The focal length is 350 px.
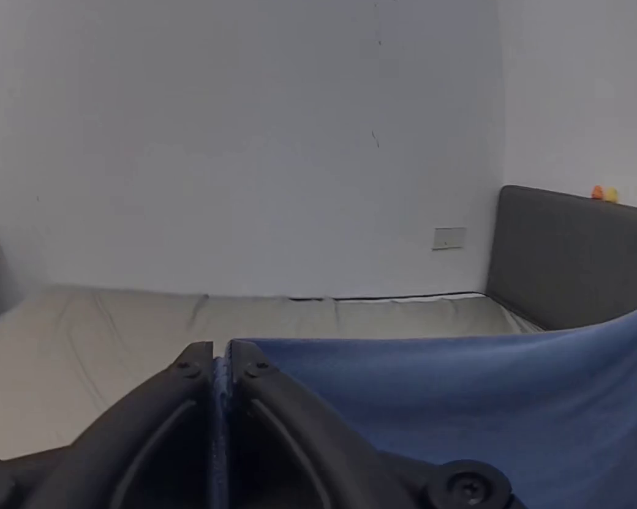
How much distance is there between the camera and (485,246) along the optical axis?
158.6 cm

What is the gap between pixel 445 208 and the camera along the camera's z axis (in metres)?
1.478

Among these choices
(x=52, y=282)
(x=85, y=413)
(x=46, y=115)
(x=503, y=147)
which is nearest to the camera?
(x=85, y=413)

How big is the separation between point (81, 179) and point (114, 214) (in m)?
0.194

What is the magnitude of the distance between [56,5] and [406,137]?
154.3cm

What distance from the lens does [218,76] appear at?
1.107 meters

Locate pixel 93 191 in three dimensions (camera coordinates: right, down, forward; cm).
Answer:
(-84.9, -22.3, 111.2)

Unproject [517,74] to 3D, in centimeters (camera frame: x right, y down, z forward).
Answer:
(95.8, -73.5, 130.5)

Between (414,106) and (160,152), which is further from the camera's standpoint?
(414,106)

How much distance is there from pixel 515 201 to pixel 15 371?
1.871 m

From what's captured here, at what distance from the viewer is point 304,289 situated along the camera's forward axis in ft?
4.674

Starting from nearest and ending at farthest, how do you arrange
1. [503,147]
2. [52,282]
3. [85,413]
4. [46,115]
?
[85,413] < [46,115] < [52,282] < [503,147]

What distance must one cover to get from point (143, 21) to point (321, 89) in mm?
735

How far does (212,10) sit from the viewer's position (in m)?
1.024

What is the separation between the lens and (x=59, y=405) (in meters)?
0.612

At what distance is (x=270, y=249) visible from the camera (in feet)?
4.407

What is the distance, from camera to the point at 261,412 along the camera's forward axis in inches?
3.26

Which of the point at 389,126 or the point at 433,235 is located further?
the point at 433,235

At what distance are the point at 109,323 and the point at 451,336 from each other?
118.0 centimetres

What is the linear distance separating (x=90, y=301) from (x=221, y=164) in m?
0.732

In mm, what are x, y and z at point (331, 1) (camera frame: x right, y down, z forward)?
(110, -965, 1123)

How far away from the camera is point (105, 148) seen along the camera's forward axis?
3.536ft
